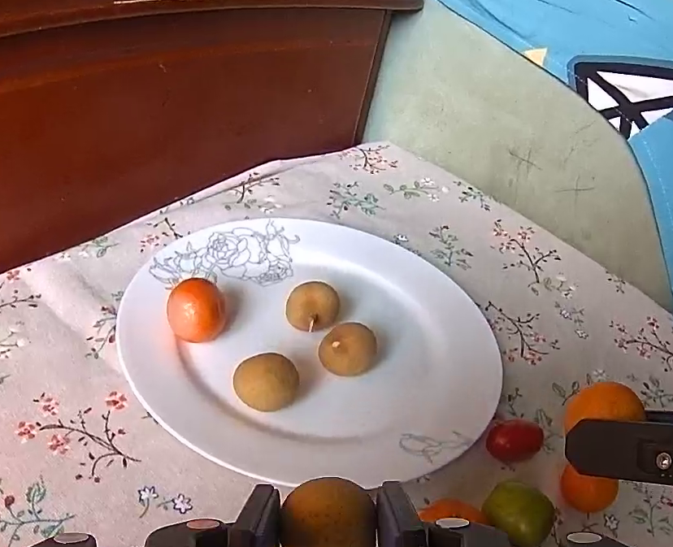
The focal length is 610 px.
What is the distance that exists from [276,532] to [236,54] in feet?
1.10

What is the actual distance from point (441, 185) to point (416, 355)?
20.3 cm

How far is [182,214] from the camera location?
15.63 inches

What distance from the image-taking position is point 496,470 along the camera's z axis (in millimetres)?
277

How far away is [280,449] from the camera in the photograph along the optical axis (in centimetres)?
25.3

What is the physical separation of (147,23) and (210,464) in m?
0.25

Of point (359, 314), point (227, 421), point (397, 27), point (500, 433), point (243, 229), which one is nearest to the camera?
point (227, 421)

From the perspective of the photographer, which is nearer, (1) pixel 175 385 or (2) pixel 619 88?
(1) pixel 175 385

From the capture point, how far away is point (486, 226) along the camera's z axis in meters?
0.46

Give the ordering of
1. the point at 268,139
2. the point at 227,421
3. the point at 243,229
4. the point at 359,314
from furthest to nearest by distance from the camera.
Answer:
the point at 268,139, the point at 243,229, the point at 359,314, the point at 227,421

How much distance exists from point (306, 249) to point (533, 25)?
249 mm

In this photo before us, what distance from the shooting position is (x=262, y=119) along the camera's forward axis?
444 millimetres

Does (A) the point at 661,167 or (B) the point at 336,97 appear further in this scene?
(B) the point at 336,97

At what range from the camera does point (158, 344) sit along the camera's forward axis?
29.0 cm

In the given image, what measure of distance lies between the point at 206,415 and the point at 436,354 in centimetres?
13.5

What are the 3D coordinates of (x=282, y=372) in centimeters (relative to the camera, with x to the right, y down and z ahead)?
(-2.4, 4.5, 27.1)

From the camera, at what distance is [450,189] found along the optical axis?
1.599 feet

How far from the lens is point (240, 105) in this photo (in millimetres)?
420

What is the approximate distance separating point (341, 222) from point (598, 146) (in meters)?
0.20

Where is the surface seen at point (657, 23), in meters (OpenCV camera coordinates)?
(0.224, -0.184, 0.361)

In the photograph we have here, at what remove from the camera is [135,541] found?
213 mm

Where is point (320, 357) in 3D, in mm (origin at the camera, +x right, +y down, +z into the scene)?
(-8, 42, 303)

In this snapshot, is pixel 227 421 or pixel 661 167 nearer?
pixel 227 421
